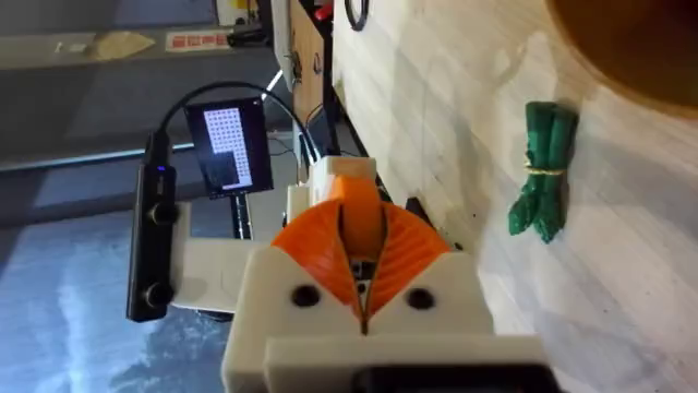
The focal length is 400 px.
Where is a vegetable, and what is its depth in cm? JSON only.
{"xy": [542, 169], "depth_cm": 27.2}
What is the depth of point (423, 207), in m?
0.508
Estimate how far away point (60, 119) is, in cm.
230.8
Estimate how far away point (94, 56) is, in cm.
239.0
